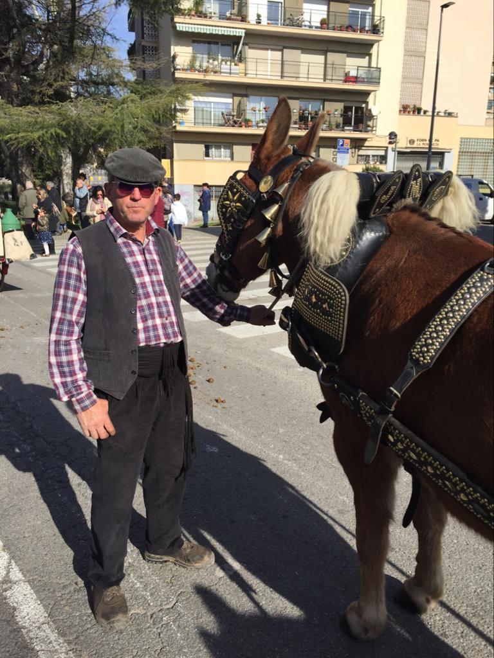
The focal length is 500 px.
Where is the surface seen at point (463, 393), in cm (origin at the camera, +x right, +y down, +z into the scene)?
(59, 18, 137)

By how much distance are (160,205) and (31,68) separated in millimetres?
11979

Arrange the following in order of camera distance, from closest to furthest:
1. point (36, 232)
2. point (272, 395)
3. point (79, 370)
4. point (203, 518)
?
point (79, 370), point (203, 518), point (272, 395), point (36, 232)

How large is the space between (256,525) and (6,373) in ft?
11.8

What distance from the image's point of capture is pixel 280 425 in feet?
14.0

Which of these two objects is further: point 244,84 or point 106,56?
point 244,84

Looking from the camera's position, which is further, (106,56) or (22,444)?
(106,56)

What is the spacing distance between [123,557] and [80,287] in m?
1.32

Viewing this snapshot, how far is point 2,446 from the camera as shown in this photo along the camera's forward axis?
151 inches

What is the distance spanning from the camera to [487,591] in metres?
2.47

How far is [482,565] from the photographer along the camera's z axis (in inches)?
105

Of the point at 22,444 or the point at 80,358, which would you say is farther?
the point at 22,444

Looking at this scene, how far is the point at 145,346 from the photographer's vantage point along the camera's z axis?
2303 millimetres

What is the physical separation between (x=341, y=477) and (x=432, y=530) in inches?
46.4

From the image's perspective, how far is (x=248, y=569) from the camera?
2654mm

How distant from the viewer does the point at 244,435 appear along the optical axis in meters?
4.08

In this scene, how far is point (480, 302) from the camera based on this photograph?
1380mm

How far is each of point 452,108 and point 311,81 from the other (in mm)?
15232

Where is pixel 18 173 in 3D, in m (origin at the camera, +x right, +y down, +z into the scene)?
(-9.31, -6.35, 20.34)

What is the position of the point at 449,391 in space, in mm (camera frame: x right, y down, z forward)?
(568, 174, 1403)

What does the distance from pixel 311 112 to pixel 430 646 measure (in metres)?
30.9

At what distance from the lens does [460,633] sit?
2236 millimetres

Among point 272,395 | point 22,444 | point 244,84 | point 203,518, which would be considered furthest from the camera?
point 244,84
